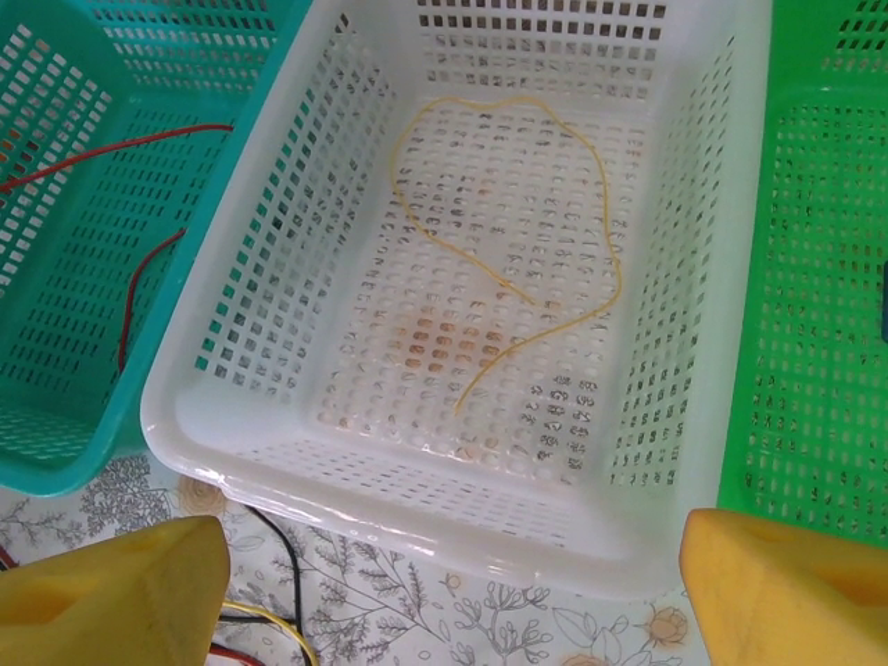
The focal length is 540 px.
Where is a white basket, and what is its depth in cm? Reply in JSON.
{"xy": [325, 343], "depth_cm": 36.7}
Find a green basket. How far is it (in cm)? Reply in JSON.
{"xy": [806, 457], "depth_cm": 29.9}
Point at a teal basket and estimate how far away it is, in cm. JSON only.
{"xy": [97, 72], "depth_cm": 45.7}
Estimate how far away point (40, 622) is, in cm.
7.1
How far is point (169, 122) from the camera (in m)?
0.467
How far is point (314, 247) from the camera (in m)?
0.352
